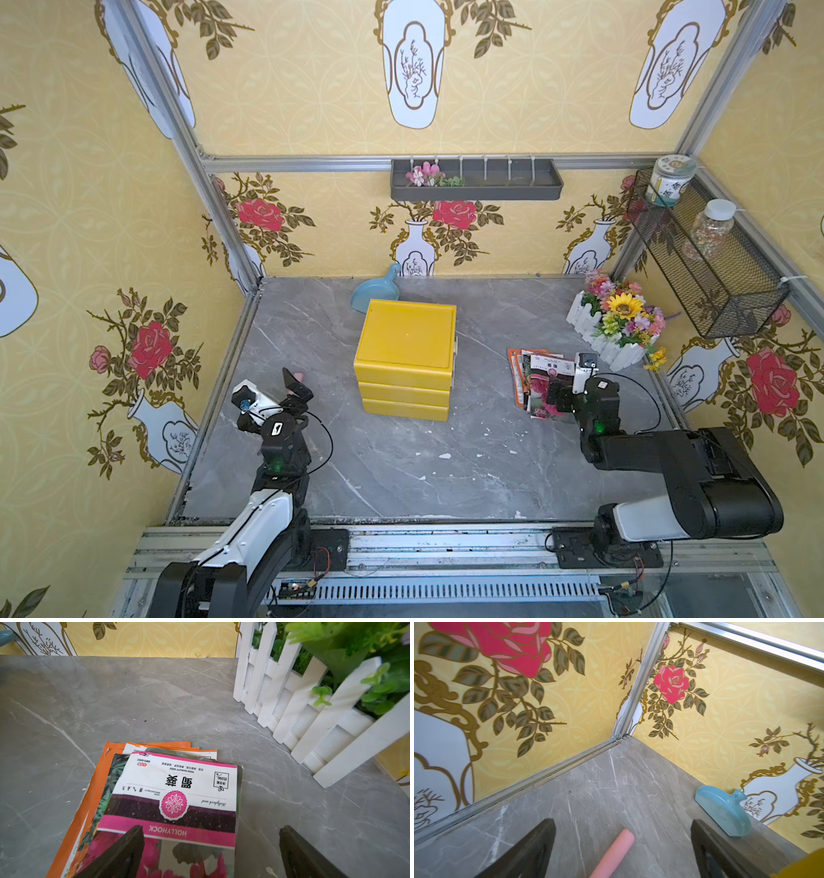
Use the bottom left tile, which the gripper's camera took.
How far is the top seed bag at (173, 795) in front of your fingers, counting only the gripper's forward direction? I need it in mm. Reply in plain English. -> In the pointing direction, the distance still to close between the jaws and the top seed bag at (173, 795) is 46 mm.
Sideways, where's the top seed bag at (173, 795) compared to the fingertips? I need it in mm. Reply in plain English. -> Taken left-right from the claw, the top seed bag at (173, 795) is located 36 mm left.
